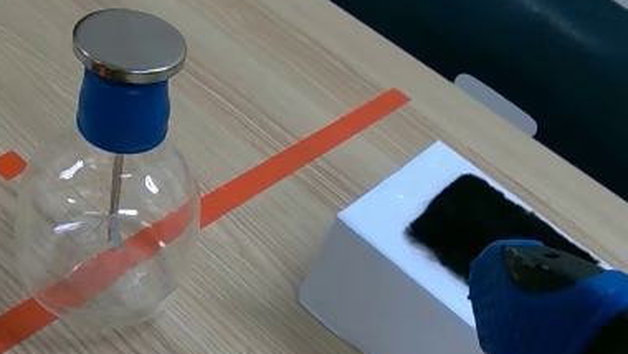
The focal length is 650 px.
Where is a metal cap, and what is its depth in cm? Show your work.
Pixel: (128, 47)
Edge pixels: (73, 46), (185, 46)
Span in pixels = 185 - 73 = 112 px
Actual span ~ 4.6 cm
Distance from the camera = focal length * actual span / span in pixels = 650 * 4.6 / 112 = 26.7 cm
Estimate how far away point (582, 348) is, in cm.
8.9
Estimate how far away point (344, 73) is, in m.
0.579
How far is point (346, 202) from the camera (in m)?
0.471
